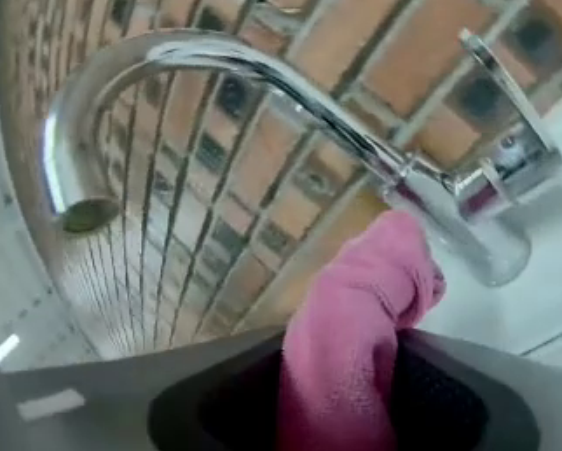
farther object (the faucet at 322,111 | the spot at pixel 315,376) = the faucet at 322,111
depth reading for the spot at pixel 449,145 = 0.178 m
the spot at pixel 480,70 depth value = 0.137 m
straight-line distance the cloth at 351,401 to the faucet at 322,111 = 0.140 m
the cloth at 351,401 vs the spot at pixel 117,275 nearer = the cloth at 351,401
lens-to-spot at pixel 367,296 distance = 0.085 m
